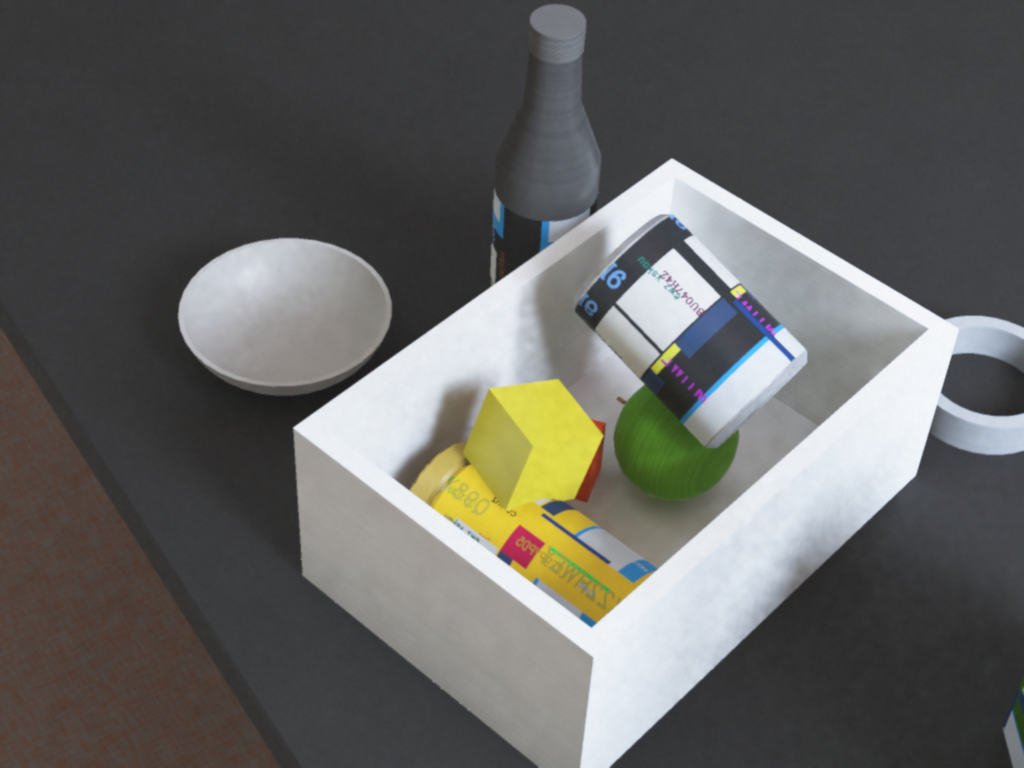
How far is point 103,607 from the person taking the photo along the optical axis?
2.034 m

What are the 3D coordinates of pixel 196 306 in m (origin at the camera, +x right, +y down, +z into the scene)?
(-0.190, -0.047, 1.145)

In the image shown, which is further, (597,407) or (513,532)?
(597,407)

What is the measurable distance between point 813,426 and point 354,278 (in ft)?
0.962

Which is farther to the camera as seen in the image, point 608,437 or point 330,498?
point 608,437

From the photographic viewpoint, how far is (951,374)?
1166 mm

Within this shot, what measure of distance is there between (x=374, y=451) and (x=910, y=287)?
40.5cm

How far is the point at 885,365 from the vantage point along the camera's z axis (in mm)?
1059

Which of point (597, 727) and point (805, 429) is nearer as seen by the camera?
point (597, 727)

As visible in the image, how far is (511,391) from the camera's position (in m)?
0.988

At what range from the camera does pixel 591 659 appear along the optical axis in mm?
865

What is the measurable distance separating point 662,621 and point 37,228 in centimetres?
53.7

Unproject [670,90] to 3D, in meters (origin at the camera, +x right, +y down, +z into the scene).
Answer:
(0.113, -0.209, 1.351)

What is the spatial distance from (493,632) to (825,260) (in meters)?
0.296

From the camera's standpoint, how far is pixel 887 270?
4.032 feet

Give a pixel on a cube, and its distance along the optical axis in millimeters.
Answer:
(532, 443), 959 millimeters

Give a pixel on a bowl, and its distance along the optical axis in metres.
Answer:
(285, 315), 1.172 metres

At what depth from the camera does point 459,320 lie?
101.0cm

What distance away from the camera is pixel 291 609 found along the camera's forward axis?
3.354 ft
